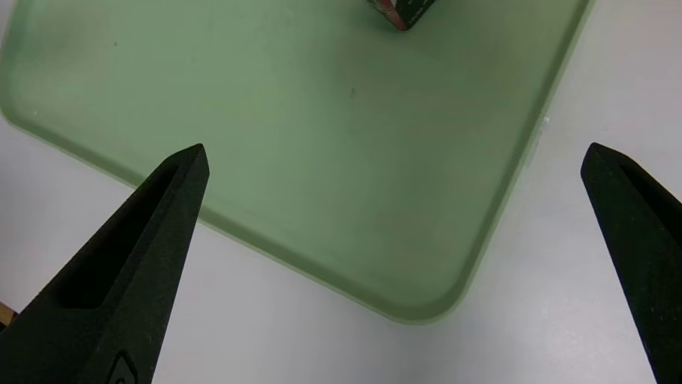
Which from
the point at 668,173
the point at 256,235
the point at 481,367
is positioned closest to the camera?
the point at 668,173

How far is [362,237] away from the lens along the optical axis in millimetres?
301

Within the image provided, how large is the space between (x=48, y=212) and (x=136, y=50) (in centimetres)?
14.6

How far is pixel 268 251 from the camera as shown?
0.321 meters

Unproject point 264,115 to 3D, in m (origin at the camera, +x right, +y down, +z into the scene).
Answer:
(-0.050, -0.050, 0.318)

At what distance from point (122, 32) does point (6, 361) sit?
336mm

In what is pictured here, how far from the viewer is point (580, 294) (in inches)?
10.44

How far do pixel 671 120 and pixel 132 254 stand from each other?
0.884 feet

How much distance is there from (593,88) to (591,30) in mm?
32

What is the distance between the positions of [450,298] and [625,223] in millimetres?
196

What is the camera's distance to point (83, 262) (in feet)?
0.267

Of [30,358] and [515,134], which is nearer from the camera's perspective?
[30,358]

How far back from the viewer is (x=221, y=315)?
1.103ft

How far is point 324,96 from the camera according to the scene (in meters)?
0.304

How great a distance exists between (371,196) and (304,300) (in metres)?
0.081

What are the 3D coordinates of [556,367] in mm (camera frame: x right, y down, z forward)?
(120, 98, 271)

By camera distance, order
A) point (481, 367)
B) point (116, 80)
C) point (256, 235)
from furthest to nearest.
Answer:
point (116, 80), point (256, 235), point (481, 367)

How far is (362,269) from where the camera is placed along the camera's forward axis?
30.2cm

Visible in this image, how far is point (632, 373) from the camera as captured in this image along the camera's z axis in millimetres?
259

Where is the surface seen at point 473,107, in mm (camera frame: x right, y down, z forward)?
(76, -48, 277)

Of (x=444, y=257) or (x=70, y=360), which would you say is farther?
(x=444, y=257)

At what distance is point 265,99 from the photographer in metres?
0.317

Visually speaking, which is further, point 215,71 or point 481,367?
point 215,71
